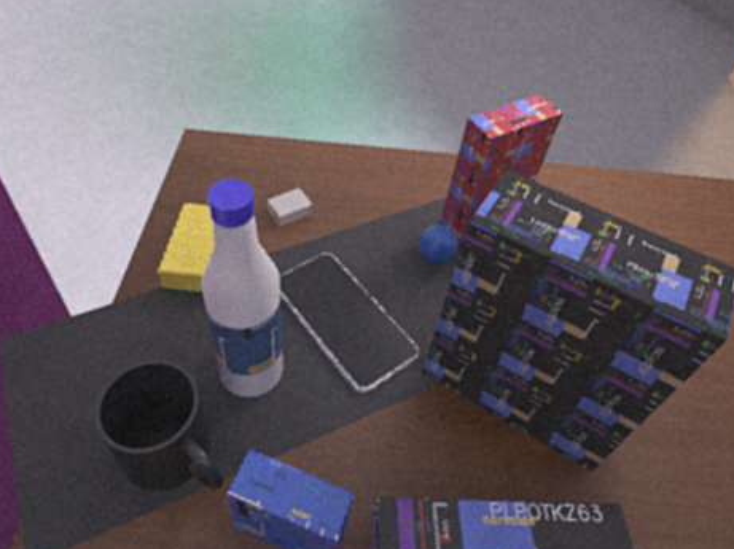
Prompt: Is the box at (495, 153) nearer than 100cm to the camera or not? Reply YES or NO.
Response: YES.

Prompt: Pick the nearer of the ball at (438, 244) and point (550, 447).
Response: Point (550, 447) is nearer.

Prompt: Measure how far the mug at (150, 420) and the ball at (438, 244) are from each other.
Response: It's about 33.5cm.

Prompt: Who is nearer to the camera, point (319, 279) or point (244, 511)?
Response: Point (244, 511) is closer to the camera.

